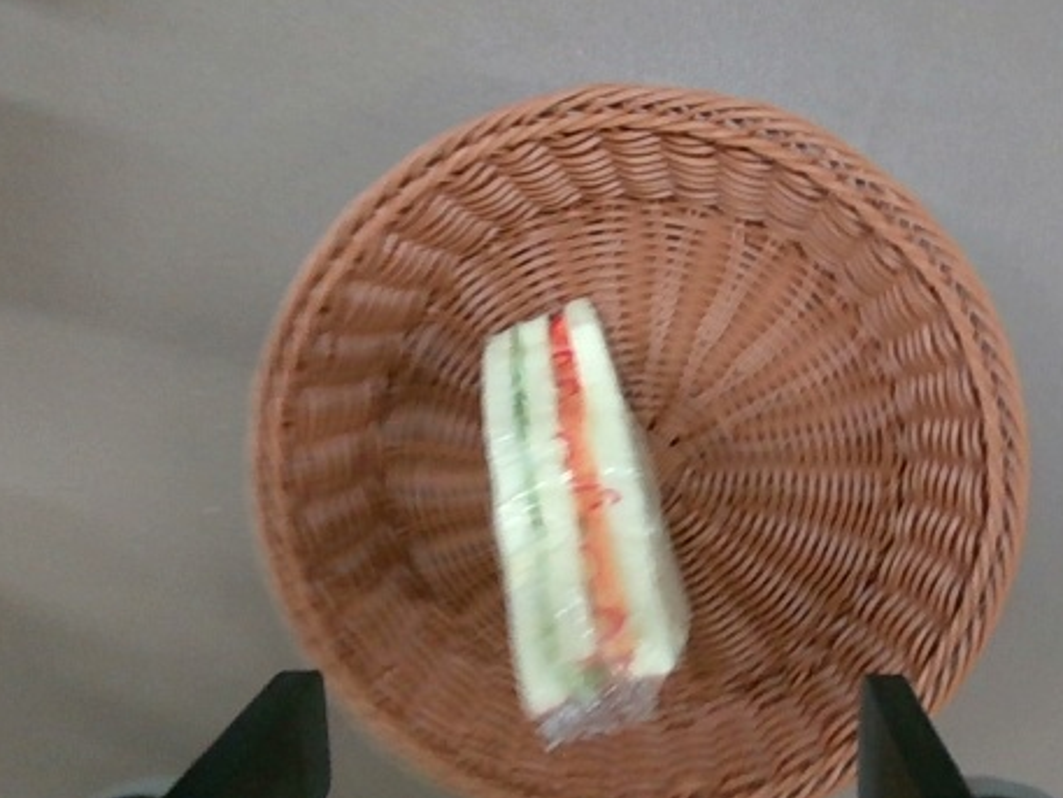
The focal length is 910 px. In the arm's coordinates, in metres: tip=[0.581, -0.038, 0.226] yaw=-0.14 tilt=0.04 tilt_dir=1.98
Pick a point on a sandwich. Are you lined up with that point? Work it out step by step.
Sandwich: at (582, 515)
Where the gripper would land: (636, 501)
Error right in the image ≈ -0.018 m
Error up in the image ≈ -0.004 m
Image right, in the arm's axes = (cos(yaw), sin(yaw)) = (cos(-0.14), sin(-0.14)) = (0.990, -0.140)
Image up, in the arm's axes = (-sin(yaw), cos(yaw)) = (0.140, 0.990)
Move = error right * image right + error up * image up = -0.018 * (0.990, -0.140) + (-0.004) * (0.140, 0.990) = (-0.018, -0.001) m
Goal = tip + move = (0.581, -0.038) + (-0.018, -0.001) = (0.563, -0.039) m
Distance to move = sqrt((-0.018)^2 + (-0.001)^2) = 0.018 m
Lined up (within 0.02 m)? 0.018 < 0.02, so yes
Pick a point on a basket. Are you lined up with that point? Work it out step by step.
Basket: at (847, 410)
Where the gripper would land: (636, 501)
Error right in the image ≈ 0.083 m
Error up in the image ≈ 0.019 m
Image right, in the arm's axes = (cos(yaw), sin(yaw)) = (cos(-0.14), sin(-0.14)) = (0.990, -0.140)
Image up, in the arm's axes = (-sin(yaw), cos(yaw)) = (0.140, 0.990)
Move = error right * image right + error up * image up = 0.083 * (0.990, -0.140) + 0.019 * (0.140, 0.990) = (0.085, 0.007) m
Goal = tip + move = (0.581, -0.038) + (0.085, 0.007) = (0.666, -0.031) m
Distance to move = sqrt(0.085^2 + 0.007^2) = 0.085 m
Lined up (within 0.02 m)? 0.085 >= 0.02, so no
